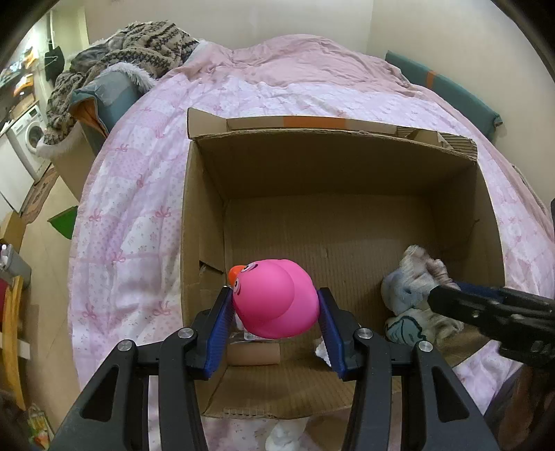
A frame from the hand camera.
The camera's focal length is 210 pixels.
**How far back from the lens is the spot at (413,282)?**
15.9 cm.

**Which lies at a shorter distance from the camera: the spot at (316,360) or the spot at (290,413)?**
The spot at (290,413).

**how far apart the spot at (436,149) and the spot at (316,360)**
22.9 cm.

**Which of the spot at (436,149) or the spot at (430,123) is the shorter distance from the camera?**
The spot at (436,149).

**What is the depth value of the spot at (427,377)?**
4.6 cm.

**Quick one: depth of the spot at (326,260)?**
21.6 cm.

